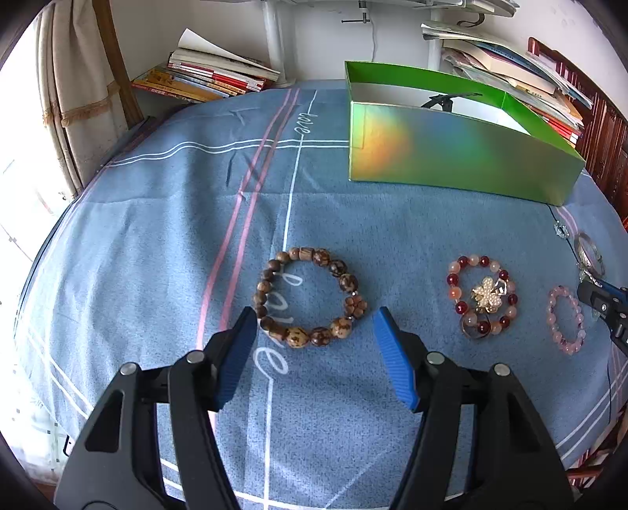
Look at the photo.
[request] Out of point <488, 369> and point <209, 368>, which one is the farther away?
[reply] point <488, 369>
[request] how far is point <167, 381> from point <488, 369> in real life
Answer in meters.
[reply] 0.158 meters
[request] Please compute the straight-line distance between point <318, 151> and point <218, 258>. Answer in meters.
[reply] 0.151 meters
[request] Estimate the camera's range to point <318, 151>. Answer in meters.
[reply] 0.238 meters
